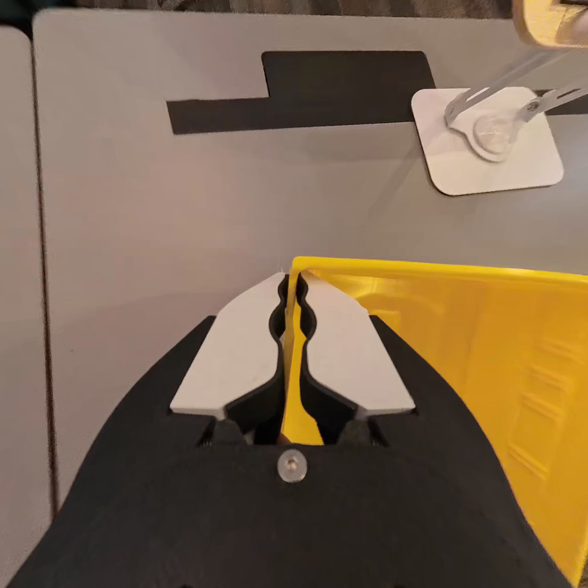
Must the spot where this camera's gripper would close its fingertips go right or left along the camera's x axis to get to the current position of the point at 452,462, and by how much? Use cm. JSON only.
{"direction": "right", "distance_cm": 3.4}

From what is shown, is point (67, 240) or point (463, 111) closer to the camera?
point (67, 240)

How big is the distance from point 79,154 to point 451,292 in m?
0.416

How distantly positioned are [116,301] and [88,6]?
1.631 metres

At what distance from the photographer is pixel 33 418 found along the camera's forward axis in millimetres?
238

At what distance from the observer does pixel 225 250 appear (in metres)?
0.289

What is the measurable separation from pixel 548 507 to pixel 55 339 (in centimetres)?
43.9

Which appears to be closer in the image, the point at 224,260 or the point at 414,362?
the point at 414,362

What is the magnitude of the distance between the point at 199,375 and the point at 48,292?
0.292 metres

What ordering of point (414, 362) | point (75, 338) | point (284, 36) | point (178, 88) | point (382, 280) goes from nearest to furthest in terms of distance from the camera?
point (414, 362) < point (382, 280) < point (75, 338) < point (178, 88) < point (284, 36)

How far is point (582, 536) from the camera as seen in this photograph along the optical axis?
0.515 ft

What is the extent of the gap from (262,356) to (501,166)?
1.547ft

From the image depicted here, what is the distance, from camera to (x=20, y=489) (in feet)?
0.750

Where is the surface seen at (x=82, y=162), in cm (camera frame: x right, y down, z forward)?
(-24.2, -15.1, 28.2)

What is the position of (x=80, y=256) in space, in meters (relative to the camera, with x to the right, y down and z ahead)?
(-0.230, -0.040, 0.265)

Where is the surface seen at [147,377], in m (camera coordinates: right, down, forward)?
(-0.042, 0.024, 0.071)

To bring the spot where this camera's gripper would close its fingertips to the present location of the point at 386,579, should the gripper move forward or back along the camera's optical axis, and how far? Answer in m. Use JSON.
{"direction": "back", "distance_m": 0.106}

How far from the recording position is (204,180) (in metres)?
0.299

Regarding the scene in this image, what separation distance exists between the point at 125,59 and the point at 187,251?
10.34 inches

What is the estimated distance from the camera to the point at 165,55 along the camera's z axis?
318 millimetres

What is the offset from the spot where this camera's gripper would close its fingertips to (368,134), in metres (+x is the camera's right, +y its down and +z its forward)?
(0.103, -0.211, 0.200)

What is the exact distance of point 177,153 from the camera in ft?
0.983

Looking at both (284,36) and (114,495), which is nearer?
(114,495)

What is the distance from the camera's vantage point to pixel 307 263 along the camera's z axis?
0.113 meters

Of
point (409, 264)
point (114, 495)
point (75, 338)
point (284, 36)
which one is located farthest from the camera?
point (284, 36)

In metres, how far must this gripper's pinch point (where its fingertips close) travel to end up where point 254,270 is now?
0.155

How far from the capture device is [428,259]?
32.5 cm
